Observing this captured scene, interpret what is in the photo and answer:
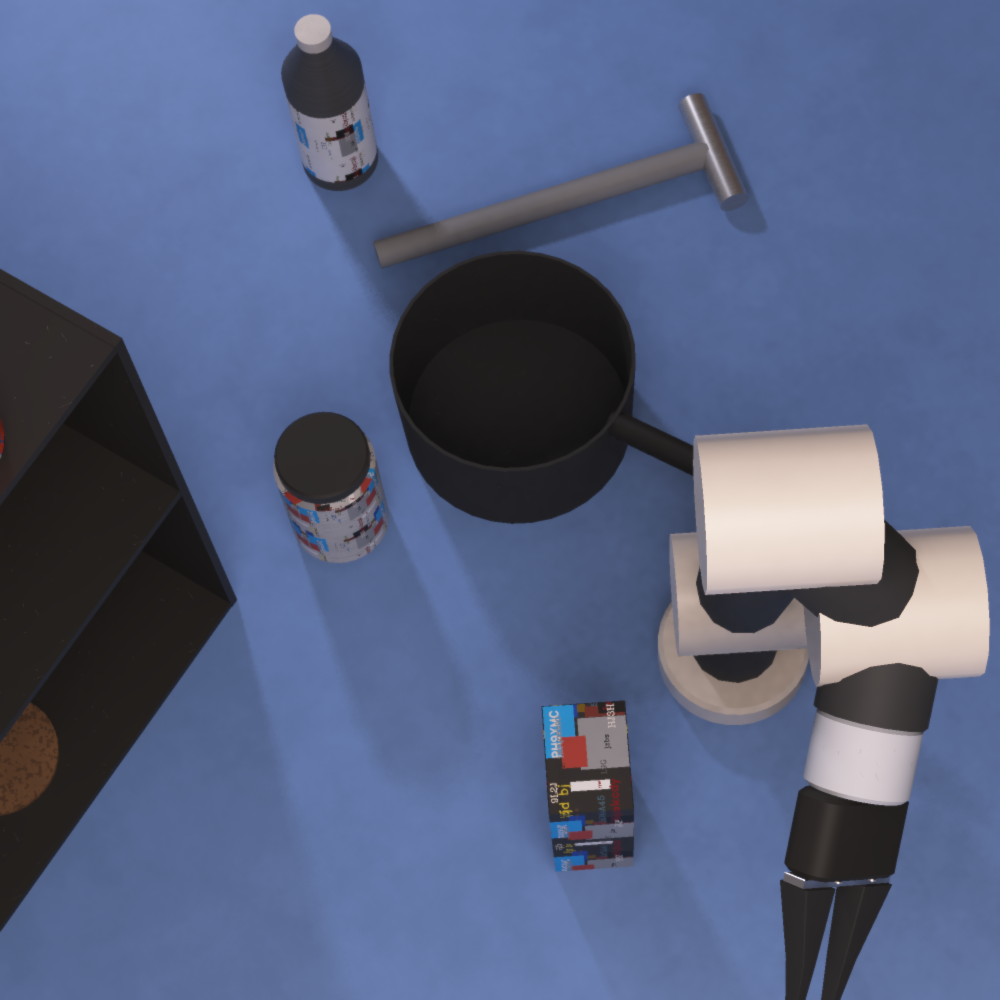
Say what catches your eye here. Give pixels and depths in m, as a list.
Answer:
- hammer (585, 191): 2.019 m
- box (589, 785): 1.657 m

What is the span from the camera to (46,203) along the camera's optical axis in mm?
2070

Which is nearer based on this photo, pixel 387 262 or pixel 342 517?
pixel 342 517

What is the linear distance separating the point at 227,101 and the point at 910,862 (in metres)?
0.919

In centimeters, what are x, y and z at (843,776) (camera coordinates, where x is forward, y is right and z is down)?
(139.0, 20.8, 16.8)

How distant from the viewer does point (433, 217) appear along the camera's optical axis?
2.044 metres

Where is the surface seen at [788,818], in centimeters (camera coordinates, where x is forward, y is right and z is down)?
(181.1, 22.8, 25.2)

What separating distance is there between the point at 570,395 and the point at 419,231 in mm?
202

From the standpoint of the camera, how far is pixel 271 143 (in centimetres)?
208.3

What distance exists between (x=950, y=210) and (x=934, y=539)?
70.5 cm

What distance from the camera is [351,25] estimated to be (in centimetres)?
213.0

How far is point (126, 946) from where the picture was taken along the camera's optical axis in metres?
1.798

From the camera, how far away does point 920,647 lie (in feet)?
4.497

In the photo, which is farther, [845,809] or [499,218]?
[499,218]

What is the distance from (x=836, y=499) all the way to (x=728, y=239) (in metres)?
0.767

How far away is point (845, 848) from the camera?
54.95 inches

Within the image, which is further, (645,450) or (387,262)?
(387,262)

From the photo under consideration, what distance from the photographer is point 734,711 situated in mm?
1814
